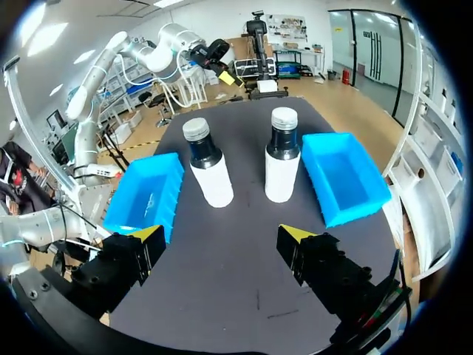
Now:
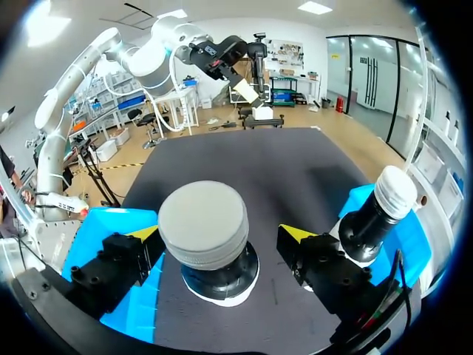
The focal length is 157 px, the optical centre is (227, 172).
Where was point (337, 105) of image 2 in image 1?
[343, 77]
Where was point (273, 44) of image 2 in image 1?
[274, 18]
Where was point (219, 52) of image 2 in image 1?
[209, 52]
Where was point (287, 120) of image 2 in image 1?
[291, 92]
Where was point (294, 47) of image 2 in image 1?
[296, 21]
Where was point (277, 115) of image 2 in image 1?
[281, 87]
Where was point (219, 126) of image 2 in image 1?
[226, 101]
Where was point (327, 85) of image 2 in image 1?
[333, 57]
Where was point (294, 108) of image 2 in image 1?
[300, 80]
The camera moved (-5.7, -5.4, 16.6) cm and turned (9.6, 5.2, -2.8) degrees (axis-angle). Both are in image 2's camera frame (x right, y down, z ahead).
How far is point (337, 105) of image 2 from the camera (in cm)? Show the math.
Same point in image 1: (343, 77)
Lens distortion: too large to triangulate
Estimated depth ≈ 304.1 cm
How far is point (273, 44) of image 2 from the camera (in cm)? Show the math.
Same point in image 1: (274, 18)
Lens distortion: too large to triangulate
Estimated depth ≈ 281.4 cm
